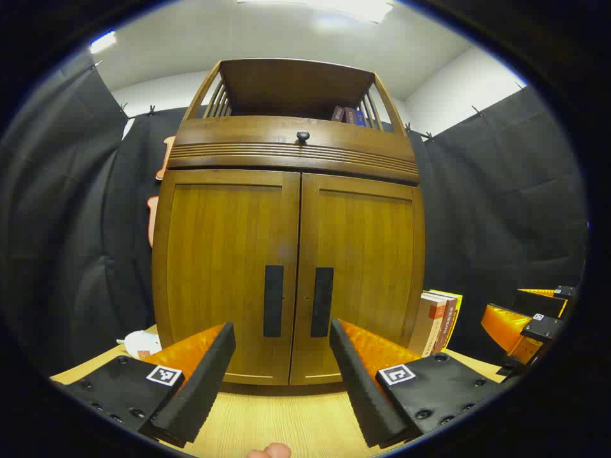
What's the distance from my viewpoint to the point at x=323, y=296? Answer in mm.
338 mm.
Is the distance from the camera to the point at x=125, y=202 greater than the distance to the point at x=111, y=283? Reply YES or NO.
YES.
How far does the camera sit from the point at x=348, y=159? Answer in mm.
389 mm.
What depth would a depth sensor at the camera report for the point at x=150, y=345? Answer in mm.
359 mm.
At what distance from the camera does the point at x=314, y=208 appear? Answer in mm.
367 mm.
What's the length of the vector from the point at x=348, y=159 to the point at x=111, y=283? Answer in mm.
1137 mm.
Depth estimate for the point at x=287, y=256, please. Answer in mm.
350 mm.
